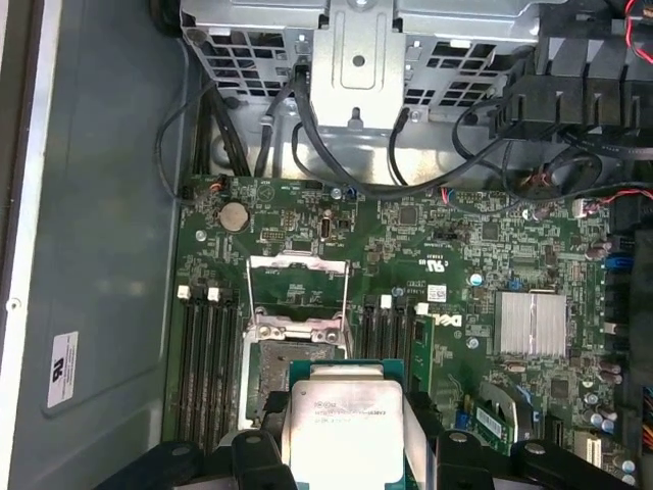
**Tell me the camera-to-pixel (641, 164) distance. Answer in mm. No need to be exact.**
Roughly 276 millimeters from the viewpoint.

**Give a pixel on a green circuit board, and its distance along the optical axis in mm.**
(438, 236), 281 millimeters

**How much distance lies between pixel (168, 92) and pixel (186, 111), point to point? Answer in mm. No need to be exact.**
About 25 millimeters.

